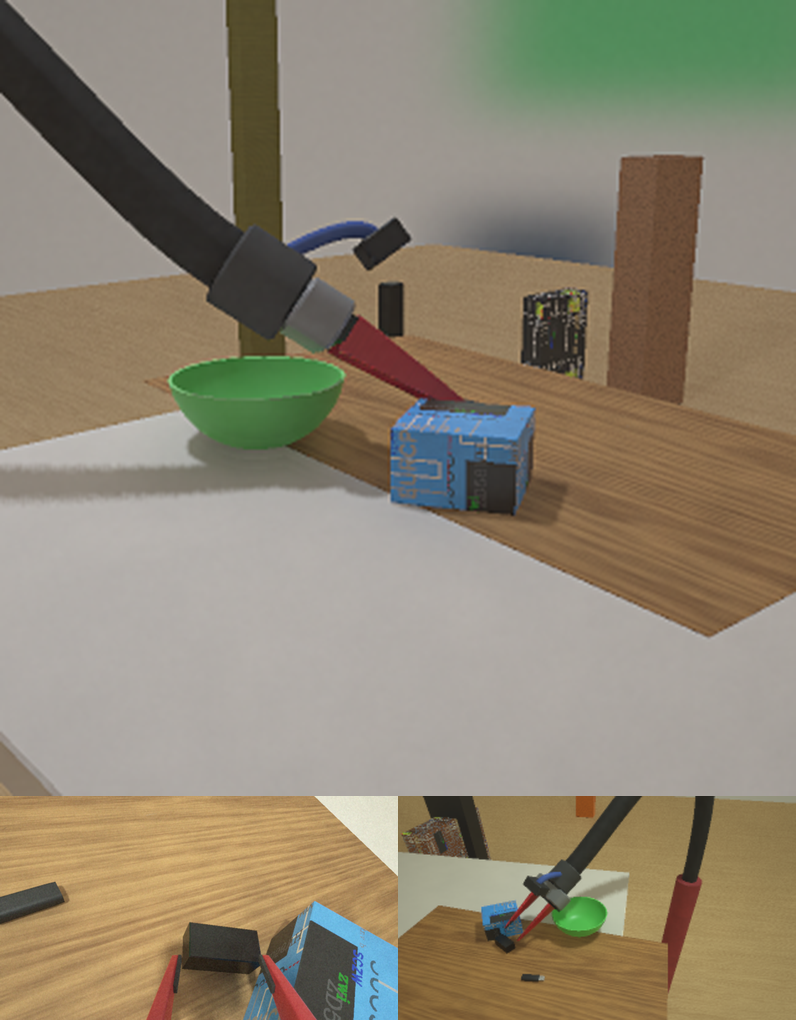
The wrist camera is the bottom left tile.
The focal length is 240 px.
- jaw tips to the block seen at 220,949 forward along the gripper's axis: 0.7 inches.
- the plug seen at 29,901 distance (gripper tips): 5.0 inches.
